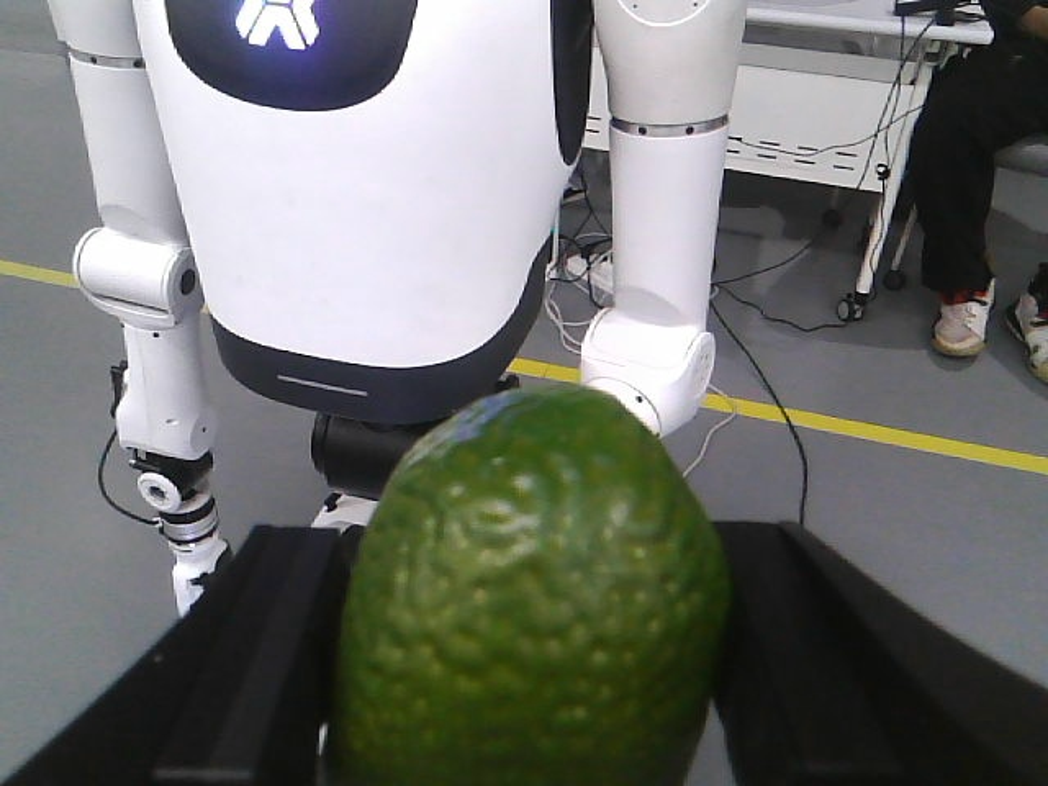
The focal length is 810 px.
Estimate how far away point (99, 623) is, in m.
1.461
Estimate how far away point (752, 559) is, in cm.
10.3
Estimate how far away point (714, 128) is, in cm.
54.9
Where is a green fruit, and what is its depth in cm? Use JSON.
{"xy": [536, 606], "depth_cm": 8.8}
